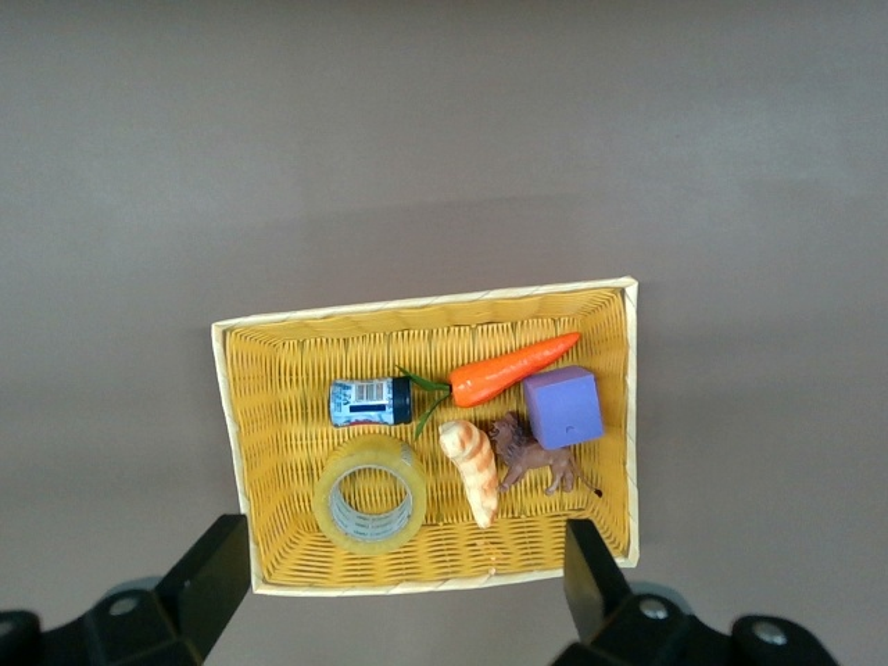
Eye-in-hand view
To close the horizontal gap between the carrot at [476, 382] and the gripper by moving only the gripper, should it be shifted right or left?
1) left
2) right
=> 2)
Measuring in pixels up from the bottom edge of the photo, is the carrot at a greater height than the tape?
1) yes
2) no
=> 1)
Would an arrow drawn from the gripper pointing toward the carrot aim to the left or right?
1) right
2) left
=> 1)
